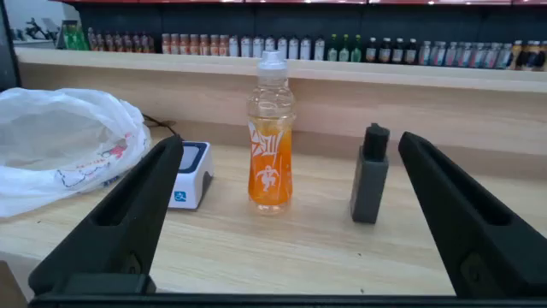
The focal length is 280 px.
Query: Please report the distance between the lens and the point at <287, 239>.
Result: Roughly 15.4 inches.
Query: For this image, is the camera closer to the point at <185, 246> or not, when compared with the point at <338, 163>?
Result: Yes.
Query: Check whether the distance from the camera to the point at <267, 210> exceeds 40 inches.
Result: No.
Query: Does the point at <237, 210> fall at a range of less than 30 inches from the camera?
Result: Yes.
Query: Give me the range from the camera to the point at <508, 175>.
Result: Roughly 20.9 inches.
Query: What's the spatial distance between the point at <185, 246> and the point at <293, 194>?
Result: Roughly 7.7 inches.
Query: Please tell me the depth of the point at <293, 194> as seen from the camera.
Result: Roughly 19.0 inches.
